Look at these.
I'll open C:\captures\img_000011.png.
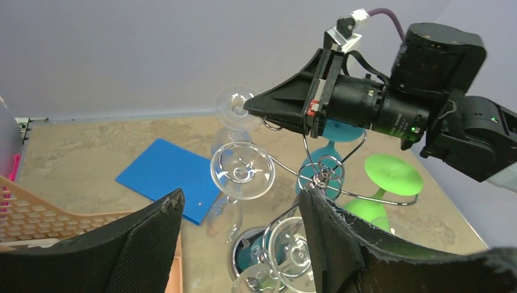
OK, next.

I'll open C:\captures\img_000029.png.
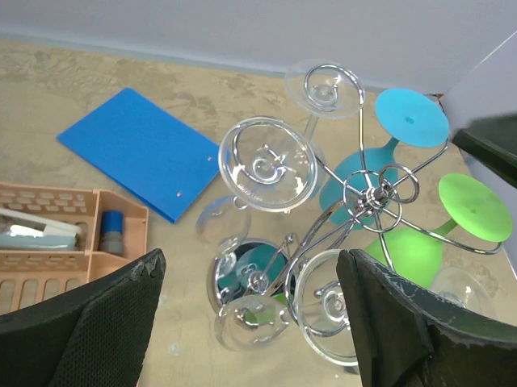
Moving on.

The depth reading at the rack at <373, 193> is 27 cm.
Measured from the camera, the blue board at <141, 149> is 58 cm away.
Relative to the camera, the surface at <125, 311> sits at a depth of 11 cm.
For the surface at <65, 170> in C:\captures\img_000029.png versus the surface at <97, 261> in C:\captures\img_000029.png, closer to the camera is the surface at <97, 261> in C:\captures\img_000029.png.
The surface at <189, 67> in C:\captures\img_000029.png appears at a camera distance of 71 cm.
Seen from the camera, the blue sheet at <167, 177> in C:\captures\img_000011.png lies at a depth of 63 cm.
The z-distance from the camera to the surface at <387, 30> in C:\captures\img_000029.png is 75 cm.
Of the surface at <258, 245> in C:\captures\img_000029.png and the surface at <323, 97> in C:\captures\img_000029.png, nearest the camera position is the surface at <323, 97> in C:\captures\img_000029.png.
